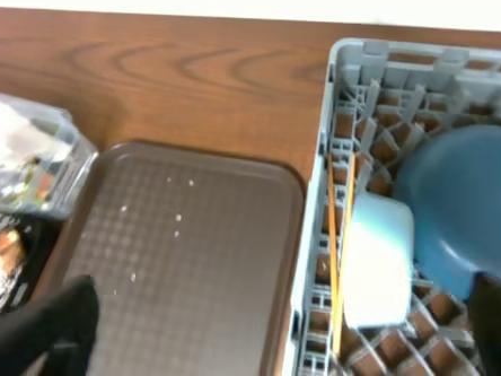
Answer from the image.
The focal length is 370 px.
Q: lateral offset of the chopsticks located at <332, 251> from the end effector's fingertips. [centimeters] Use signs: + is right.
Answer:
5.4
How far ahead of the fingertips is the white bowl located at <380, 260>, measured along the gripper's pointing direction (centimeters)?
Answer:
15.2
Along the tool's pointing axis, how far past the tip is the chopsticks located at <332, 251> (centimeters)?
Answer:
29.0
Find the left/right offset of the white bowl located at <380, 260> relative to the tips of the gripper. [centimeters] Positive means right.
Answer:
7.1
how far is the dark-blue plate located at <498, 213> away from the gripper tips
[centimeters]
Answer:
33.1
